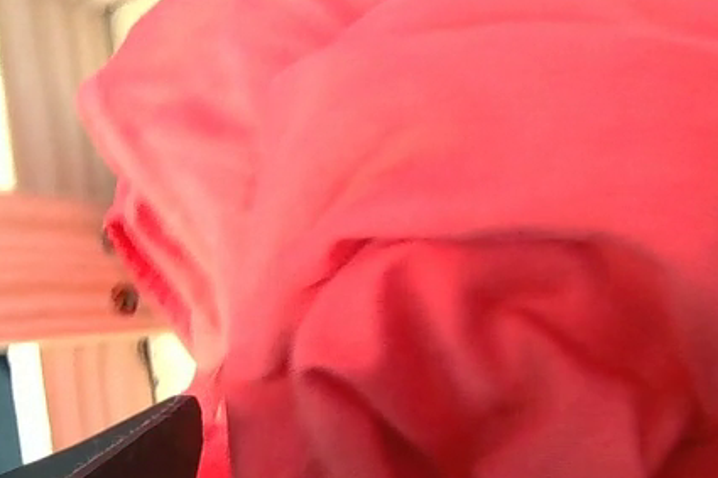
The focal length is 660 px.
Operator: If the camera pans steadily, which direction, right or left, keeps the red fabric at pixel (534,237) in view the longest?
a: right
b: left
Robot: a: right
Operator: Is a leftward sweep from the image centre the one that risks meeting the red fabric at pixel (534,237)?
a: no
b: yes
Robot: a: no
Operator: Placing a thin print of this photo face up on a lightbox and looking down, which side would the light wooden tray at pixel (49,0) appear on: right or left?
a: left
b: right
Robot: a: left
